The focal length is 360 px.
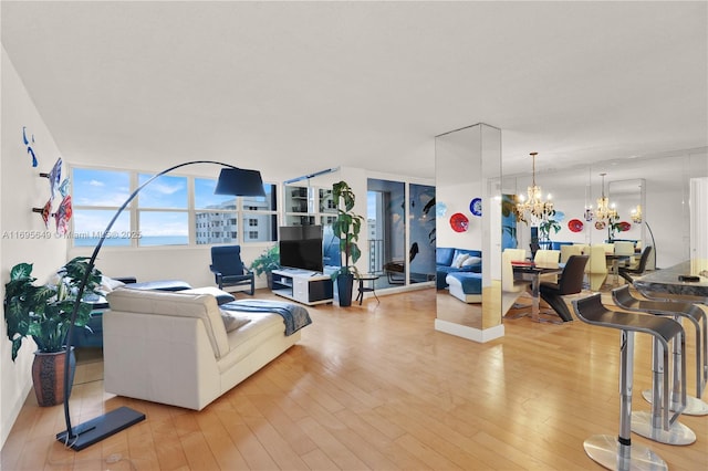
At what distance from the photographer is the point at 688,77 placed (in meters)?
2.71

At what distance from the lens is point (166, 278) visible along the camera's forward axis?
6477mm

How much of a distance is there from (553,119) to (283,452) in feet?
12.5

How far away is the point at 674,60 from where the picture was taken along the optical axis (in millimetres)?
2426

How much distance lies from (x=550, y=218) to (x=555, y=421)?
15.4ft

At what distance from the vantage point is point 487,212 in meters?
3.94

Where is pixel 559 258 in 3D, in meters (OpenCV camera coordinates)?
(3.42, 0.38, 5.92)

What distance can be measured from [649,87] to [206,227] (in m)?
6.79

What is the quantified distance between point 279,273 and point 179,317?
4.02 meters

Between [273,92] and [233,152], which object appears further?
[233,152]

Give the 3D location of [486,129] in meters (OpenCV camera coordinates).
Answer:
(1.42, -1.14, 3.83)

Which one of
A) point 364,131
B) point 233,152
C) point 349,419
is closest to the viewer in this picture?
point 349,419

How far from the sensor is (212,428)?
2238mm

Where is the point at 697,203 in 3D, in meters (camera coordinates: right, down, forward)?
(4.78, -0.44, 4.95)

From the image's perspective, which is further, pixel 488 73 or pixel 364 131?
pixel 364 131

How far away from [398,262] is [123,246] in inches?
194

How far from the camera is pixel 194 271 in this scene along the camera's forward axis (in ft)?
22.2

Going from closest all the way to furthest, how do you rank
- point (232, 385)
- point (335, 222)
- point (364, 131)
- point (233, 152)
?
point (232, 385), point (364, 131), point (233, 152), point (335, 222)

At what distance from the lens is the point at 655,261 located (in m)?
5.38

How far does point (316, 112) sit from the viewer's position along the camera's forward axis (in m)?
3.39

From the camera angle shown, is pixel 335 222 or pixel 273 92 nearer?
pixel 273 92

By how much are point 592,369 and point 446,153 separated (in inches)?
102

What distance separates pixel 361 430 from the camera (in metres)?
2.19
